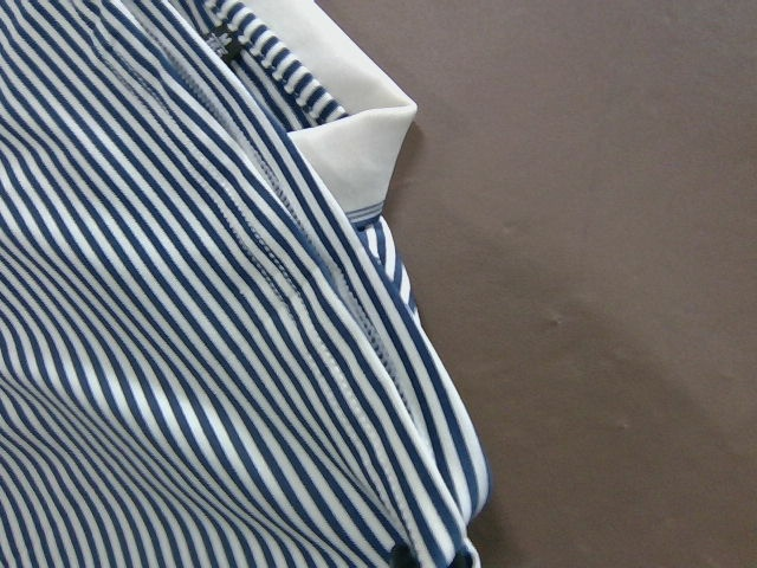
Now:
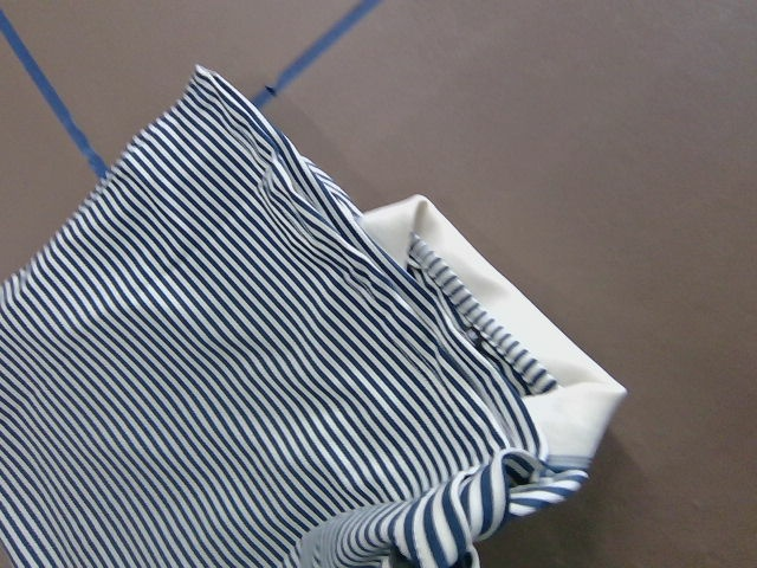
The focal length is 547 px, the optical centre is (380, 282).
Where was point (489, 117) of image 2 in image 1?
out of view
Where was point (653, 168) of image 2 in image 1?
out of view
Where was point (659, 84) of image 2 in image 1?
out of view
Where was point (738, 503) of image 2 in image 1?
out of view
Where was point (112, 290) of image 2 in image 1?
out of view
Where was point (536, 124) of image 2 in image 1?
out of view
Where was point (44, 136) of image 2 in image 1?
out of view
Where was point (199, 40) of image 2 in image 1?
out of view
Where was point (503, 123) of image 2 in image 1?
out of view
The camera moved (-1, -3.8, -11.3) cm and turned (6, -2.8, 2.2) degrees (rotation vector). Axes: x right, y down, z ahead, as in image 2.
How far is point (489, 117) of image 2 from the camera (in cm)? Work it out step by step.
Same point in image 1: out of view, so can't triangulate
Depth by eye ≈ 32.7 cm
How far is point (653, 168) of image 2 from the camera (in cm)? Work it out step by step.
Same point in image 1: out of view, so can't triangulate
Depth by eye ≈ 30.0 cm
